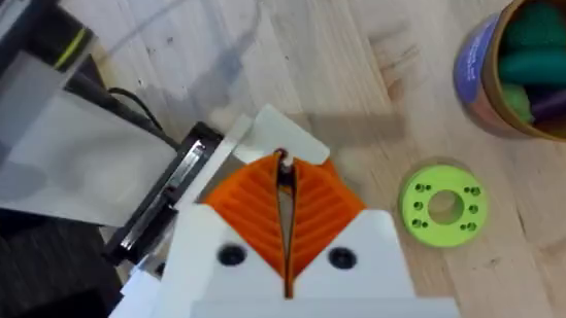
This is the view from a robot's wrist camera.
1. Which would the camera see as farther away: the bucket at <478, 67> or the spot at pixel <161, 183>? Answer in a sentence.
The bucket at <478, 67> is more distant.
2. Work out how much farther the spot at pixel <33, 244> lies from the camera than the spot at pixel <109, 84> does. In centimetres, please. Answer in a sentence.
The spot at pixel <33, 244> is 118.6 cm farther back.
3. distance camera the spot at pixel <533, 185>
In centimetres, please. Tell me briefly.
41.6 cm from the camera.
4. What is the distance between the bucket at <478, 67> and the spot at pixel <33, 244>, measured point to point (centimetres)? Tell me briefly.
183.5 cm
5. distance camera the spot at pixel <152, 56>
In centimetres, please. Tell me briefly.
About 41.2 cm.
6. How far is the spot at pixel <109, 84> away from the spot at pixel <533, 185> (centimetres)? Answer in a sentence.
My estimate is 47.9 cm.
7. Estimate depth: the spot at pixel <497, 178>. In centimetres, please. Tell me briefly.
41.6 cm, roughly.
